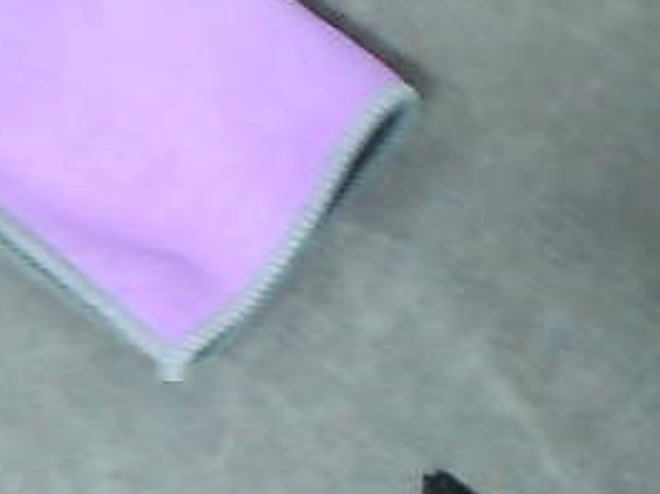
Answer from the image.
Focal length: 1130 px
How far away does point [555, 457] sit from the point where this was shot?
About 30.0 centimetres.
How far away does point [533, 485] sit from the point where this was shot?
Point [533, 485] sits about 30.0 centimetres away.
From point [217, 216], how far is point [503, 404]?
Just about 9.4 centimetres.
Tell me the distance between the camera and point [370, 455].
Depth: 31.1 centimetres.
If you stretched a string from point [465, 8] straight to point [555, 457], how long would it be?
12.6 centimetres or so.
What's the distance to point [465, 8] from the camera position?
32.8 centimetres from the camera.
how far is it point [370, 455] to point [533, 485]
approx 4.3 centimetres
From this vantage point, how far off is point [312, 259]?
The depth is 32.6 centimetres.
